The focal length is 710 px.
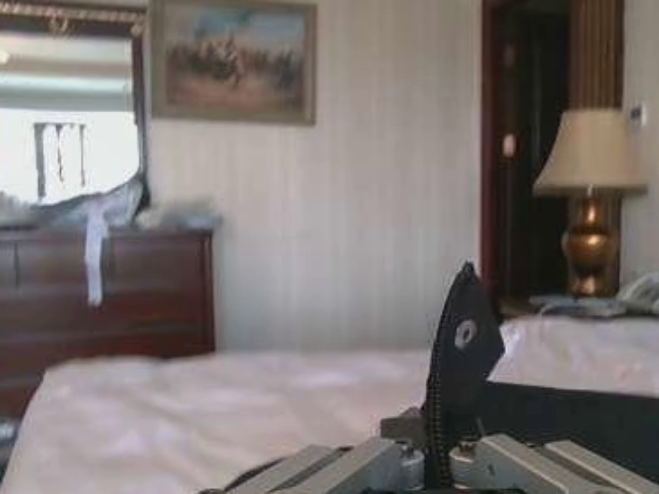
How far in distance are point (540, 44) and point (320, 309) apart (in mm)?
1898

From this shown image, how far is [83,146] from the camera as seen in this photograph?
339.1 centimetres

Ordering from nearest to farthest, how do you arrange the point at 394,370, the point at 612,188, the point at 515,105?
the point at 394,370
the point at 612,188
the point at 515,105

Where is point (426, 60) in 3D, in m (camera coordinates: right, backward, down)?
(0.542, -3.916, -1.027)

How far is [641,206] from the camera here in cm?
277.6

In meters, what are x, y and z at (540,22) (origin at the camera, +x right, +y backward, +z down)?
(1.164, -3.859, -1.236)

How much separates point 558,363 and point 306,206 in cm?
231.2

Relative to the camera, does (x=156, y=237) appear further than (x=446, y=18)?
No

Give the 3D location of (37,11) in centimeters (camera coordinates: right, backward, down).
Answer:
(-128.7, -327.5, -104.1)

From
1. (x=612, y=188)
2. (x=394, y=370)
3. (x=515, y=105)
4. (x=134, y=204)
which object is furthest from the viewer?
(x=515, y=105)

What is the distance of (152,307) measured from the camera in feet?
10.09

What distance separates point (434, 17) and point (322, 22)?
0.65m

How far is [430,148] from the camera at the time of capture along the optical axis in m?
3.95

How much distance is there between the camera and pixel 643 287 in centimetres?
243.8

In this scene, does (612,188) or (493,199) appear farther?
(493,199)

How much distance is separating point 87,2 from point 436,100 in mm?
1816

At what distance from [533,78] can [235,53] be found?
5.372 feet

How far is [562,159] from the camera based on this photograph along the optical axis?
2686mm

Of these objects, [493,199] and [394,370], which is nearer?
[394,370]

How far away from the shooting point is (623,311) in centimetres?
233.6

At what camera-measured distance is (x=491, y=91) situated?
3900 millimetres

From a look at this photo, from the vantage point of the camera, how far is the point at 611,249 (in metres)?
2.70

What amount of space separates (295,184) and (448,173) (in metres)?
0.89
